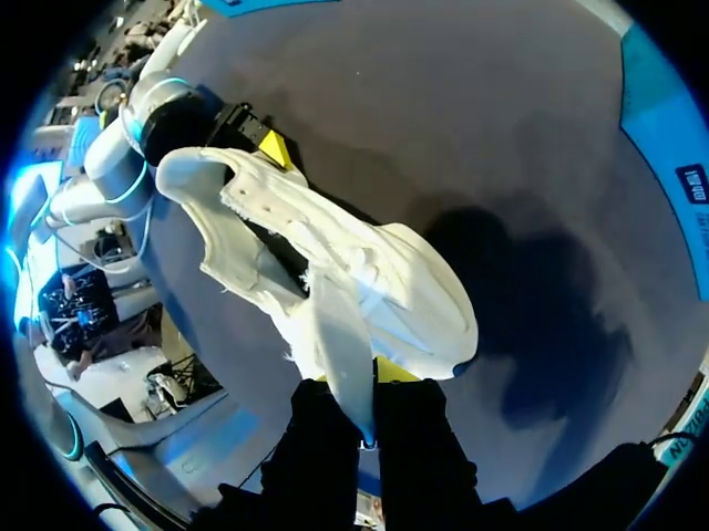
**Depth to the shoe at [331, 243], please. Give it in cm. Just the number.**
12.8

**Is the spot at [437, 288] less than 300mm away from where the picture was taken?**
yes

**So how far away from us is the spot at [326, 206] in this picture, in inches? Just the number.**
5.5

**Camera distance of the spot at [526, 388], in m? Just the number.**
0.178

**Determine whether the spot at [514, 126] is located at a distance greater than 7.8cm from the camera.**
yes

